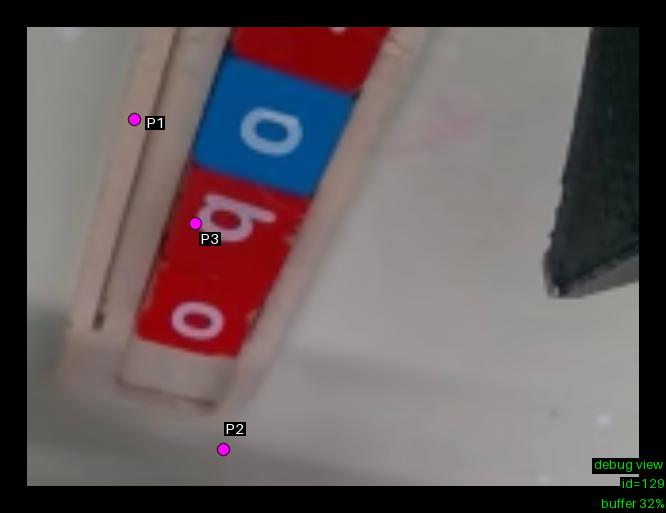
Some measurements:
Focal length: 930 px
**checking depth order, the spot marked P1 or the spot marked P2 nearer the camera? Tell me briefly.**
The spot marked P1, I think.

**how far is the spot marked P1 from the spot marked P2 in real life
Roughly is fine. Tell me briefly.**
~13 cm

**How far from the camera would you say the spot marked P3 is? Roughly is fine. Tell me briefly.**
It's roughly 24 cm from the lens.

